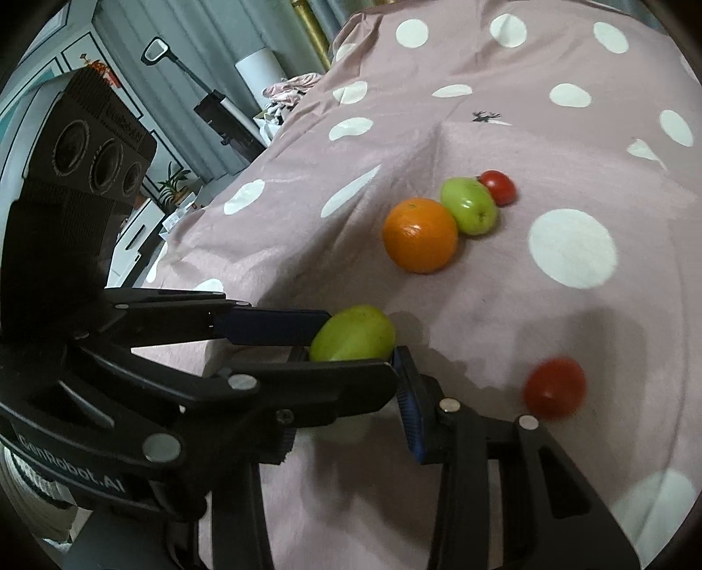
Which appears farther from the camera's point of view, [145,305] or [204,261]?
[204,261]

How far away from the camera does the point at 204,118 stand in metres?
0.97

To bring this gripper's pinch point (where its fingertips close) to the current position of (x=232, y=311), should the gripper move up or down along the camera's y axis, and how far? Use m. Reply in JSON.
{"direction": "up", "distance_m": 0.025}

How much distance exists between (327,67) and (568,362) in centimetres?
121.7

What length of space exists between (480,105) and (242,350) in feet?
1.34

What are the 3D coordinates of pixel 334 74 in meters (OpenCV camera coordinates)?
(-0.038, -0.443, 0.435)

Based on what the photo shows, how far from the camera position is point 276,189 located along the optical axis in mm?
322

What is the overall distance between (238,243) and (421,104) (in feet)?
1.09

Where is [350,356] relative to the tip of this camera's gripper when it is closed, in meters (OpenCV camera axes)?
(-0.002, -0.009, -0.024)

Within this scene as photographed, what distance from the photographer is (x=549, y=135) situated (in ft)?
0.65

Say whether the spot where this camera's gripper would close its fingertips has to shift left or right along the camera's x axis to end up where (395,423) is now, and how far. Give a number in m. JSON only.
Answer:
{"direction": "right", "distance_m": 0.020}

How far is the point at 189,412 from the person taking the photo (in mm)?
46

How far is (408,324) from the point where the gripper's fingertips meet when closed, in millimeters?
42

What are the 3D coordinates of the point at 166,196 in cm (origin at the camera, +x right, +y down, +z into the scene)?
(-153.6, -74.8, 175.3)

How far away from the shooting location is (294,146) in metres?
0.39

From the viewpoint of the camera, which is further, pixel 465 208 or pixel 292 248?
pixel 292 248

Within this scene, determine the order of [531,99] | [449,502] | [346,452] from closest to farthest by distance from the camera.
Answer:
[449,502], [346,452], [531,99]

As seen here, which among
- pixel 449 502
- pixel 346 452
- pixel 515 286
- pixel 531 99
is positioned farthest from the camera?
pixel 531 99

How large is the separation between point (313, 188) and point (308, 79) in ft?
1.73

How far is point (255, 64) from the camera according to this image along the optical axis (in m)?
0.74

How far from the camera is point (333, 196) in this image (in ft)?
0.84

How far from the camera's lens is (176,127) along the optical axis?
1509 millimetres

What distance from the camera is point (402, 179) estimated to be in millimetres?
200

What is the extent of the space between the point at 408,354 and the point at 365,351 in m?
0.02

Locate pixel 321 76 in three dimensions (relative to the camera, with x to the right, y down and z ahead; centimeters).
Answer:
(-8.3, -56.5, 56.0)

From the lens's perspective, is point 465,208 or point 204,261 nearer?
point 465,208

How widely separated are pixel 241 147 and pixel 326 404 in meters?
1.44
